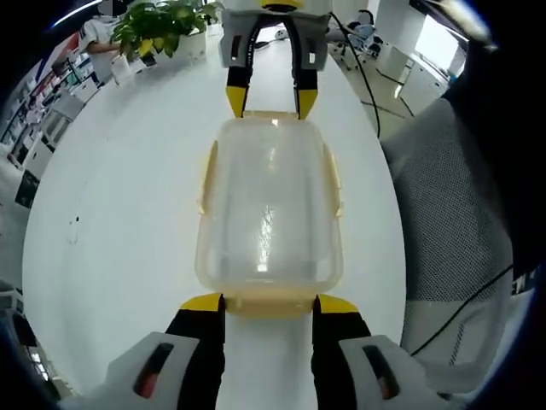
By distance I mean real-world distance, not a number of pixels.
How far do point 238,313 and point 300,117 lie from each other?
7.61 inches

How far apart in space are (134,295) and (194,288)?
3.93 inches

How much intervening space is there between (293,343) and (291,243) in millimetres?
121

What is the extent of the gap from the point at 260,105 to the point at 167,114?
200 millimetres

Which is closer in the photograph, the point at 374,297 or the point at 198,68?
the point at 374,297

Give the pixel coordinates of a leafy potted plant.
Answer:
[167,21]

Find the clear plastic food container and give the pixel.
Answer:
(268,210)

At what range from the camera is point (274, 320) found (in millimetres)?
176

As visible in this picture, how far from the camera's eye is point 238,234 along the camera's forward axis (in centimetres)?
17.4

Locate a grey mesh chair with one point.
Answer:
(451, 213)

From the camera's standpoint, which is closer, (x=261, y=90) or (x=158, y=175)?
(x=158, y=175)

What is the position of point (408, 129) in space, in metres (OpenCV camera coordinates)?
(0.251, -0.148, 0.230)

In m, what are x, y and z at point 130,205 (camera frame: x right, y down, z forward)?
(-0.218, -0.009, 0.222)

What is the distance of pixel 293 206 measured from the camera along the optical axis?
18.6cm

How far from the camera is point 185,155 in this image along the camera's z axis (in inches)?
10.07

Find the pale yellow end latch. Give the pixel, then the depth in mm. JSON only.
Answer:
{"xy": [268, 300], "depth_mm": 107}

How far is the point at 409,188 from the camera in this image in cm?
24.8

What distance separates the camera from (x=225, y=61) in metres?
0.124

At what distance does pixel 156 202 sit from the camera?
0.225m

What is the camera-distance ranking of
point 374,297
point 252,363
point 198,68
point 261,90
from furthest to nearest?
1. point 198,68
2. point 261,90
3. point 374,297
4. point 252,363

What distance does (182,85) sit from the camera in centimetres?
34.9
